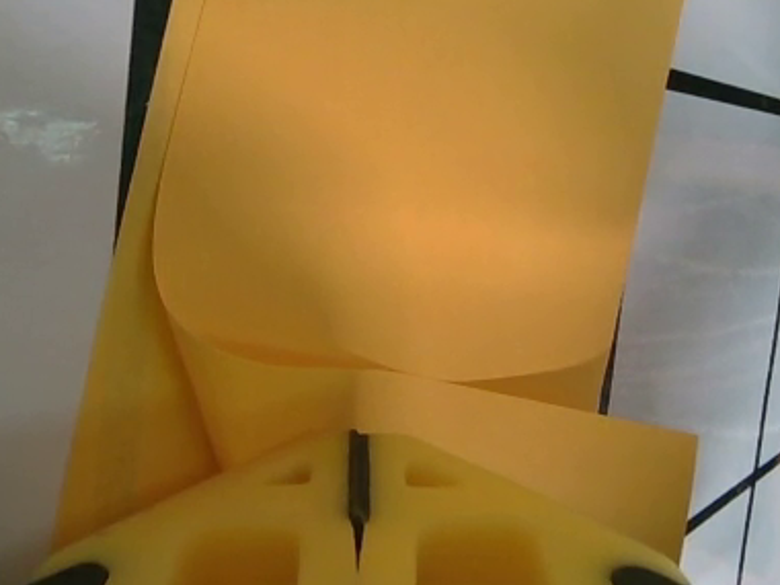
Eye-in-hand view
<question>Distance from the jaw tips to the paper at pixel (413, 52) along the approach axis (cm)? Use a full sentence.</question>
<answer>The along-axis distance from the fingertips to the paper at pixel (413, 52) works out to 2 cm.</answer>
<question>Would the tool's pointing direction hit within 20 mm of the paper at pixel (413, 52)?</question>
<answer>No</answer>
